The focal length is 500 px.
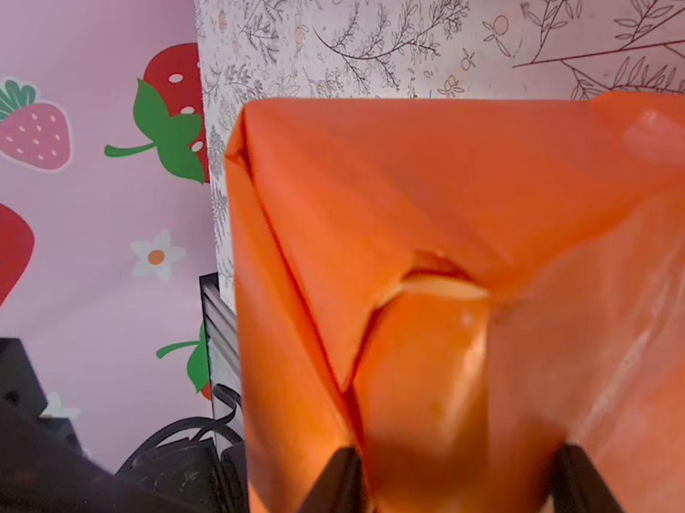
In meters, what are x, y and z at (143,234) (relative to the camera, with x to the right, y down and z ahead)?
(-0.238, -0.031, 0.706)

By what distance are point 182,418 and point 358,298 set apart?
0.795 m

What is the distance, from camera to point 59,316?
27.22 inches

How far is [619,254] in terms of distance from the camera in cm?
7.3

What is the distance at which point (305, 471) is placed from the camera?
0.349 ft

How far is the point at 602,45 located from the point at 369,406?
0.153 meters

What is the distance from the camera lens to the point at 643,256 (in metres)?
0.077

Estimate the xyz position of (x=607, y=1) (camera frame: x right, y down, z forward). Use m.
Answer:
(0.095, -0.086, 0.158)

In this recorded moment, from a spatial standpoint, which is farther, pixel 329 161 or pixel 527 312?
pixel 329 161

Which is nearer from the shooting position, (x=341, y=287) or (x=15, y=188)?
(x=341, y=287)

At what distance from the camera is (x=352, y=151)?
95 millimetres

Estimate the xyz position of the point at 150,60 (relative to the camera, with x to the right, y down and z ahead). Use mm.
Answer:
(-220, -220, 644)

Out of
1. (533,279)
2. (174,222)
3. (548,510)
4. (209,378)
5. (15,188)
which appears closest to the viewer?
(533,279)

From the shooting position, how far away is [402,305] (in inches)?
2.79

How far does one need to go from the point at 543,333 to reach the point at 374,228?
0.029 meters

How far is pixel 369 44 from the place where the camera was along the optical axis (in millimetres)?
299

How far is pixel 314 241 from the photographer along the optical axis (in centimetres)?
8.8

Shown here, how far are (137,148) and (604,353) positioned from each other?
668 mm

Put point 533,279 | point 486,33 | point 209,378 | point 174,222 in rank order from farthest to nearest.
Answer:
point 209,378 → point 174,222 → point 486,33 → point 533,279

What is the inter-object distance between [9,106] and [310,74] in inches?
15.26

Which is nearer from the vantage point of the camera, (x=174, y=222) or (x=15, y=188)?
(x=15, y=188)

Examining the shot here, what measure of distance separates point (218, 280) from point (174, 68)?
0.260 metres

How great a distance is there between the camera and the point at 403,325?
72 millimetres
